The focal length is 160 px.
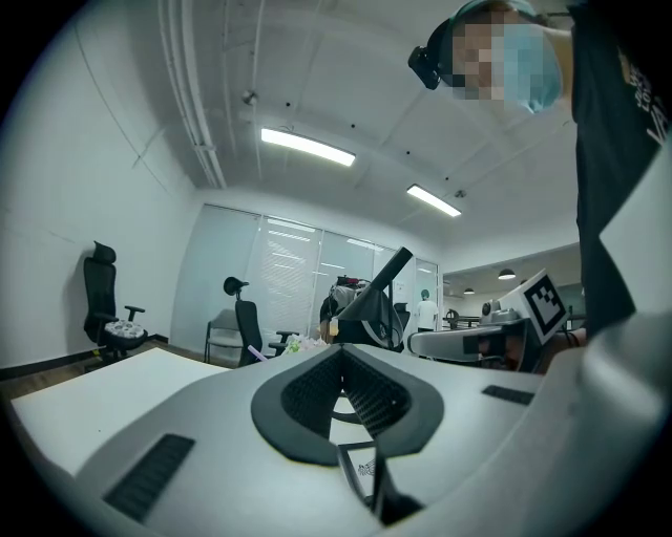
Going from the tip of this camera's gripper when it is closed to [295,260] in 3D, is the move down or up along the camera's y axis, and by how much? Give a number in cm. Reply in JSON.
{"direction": "up", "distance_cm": 17.6}

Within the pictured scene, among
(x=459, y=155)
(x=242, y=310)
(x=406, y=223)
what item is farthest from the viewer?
(x=406, y=223)

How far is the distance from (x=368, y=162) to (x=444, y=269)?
3.231 m

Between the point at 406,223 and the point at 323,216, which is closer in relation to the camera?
the point at 323,216

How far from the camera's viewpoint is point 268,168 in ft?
8.748

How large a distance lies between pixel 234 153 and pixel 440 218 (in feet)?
15.776

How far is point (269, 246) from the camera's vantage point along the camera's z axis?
247.8cm

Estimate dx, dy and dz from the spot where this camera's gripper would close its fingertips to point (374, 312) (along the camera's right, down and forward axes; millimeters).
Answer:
(97, 73, 327)

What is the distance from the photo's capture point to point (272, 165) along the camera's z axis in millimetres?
2697

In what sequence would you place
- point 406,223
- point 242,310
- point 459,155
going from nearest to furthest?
point 242,310 < point 459,155 < point 406,223

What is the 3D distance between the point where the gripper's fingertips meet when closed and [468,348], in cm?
13.6

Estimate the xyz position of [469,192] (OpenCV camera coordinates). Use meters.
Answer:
(2.907, -1.667, 2.697)

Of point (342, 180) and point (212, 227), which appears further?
point (342, 180)

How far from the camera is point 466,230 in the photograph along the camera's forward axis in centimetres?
326.6

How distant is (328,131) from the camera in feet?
6.624

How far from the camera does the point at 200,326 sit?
73.42 inches

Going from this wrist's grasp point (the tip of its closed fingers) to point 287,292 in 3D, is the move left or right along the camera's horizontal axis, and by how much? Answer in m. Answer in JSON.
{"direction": "left", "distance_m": 0.814}

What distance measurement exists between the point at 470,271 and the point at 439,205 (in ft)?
6.727

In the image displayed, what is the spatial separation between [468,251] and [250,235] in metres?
4.655

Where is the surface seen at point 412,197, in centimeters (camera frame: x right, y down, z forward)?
(166.7, -157.9, 319.6)

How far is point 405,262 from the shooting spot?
1.459ft

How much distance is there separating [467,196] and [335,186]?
2.976m

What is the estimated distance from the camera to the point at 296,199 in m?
2.786

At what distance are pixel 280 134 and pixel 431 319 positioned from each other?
415.7 cm

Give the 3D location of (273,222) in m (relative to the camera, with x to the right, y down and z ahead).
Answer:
(-1.106, -0.780, 2.573)

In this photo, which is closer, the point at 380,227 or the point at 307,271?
the point at 307,271

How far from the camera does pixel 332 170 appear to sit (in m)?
2.864
